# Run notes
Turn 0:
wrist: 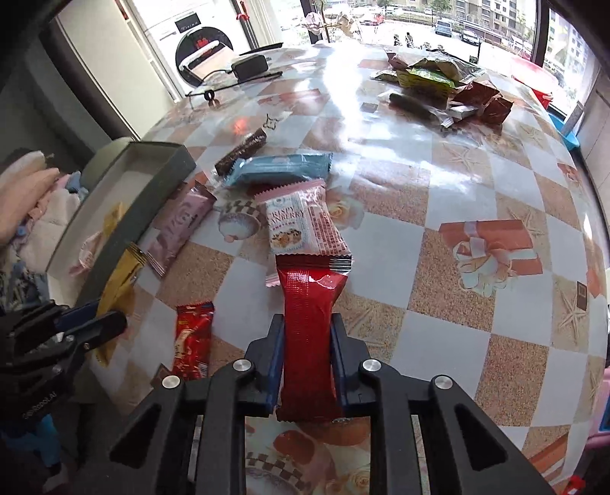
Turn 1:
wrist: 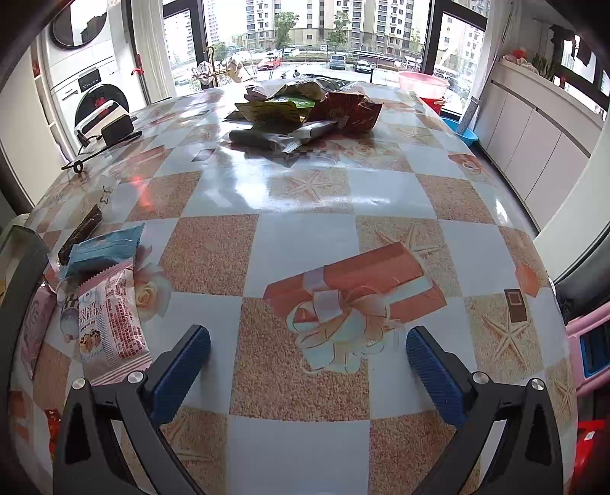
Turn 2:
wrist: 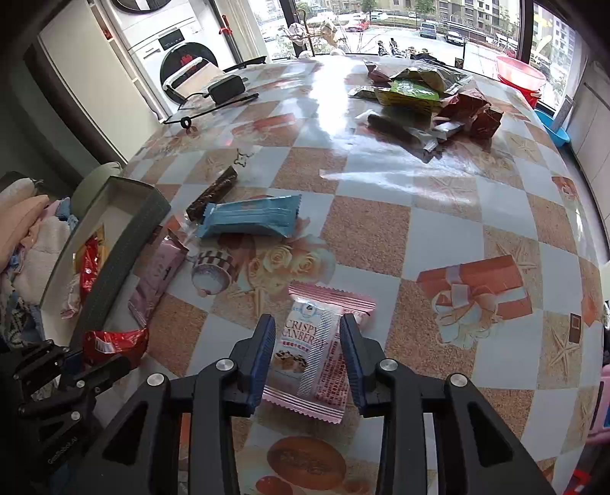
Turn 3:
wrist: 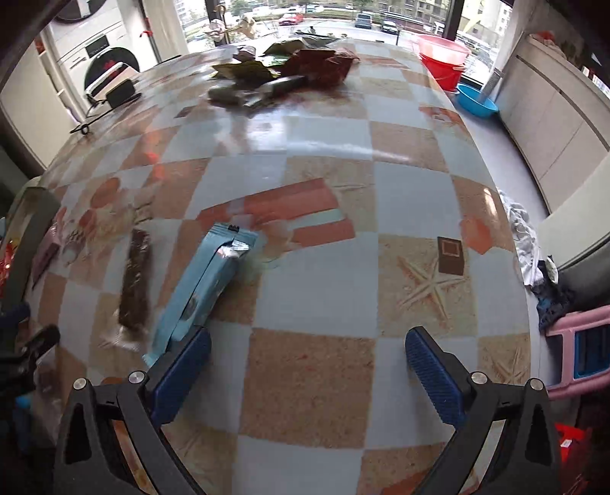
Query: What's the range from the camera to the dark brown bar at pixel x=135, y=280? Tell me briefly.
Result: 4.7 in, roughly.
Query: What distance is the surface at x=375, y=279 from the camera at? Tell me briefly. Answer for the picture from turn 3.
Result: Around 5.0 in.
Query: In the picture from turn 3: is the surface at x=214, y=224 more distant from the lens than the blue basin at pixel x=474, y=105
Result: No
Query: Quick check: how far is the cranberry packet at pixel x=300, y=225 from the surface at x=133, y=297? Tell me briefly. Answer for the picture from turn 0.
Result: 7.1 in
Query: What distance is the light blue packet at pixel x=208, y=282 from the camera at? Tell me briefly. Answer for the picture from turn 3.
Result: Its depth is about 4.4 in.
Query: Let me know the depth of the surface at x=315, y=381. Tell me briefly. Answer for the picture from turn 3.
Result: 4.2 in.
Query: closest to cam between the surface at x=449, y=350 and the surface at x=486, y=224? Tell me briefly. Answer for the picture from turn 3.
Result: That's the surface at x=449, y=350.
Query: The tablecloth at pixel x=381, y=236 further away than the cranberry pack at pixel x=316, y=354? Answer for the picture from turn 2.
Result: Yes
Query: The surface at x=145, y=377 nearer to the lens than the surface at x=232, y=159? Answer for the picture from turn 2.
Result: Yes
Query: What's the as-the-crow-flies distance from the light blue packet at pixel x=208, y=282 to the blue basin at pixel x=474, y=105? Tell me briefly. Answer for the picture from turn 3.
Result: It comes to 72.9 in.
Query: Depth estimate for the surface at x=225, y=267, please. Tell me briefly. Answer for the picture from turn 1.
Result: 5.2 in from the camera.
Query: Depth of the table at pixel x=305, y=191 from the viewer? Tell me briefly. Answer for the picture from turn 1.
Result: The camera is 6.8 in from the table at pixel x=305, y=191.
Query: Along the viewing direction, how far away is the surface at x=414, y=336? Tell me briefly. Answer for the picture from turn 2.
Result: Estimated at 5.2 in.
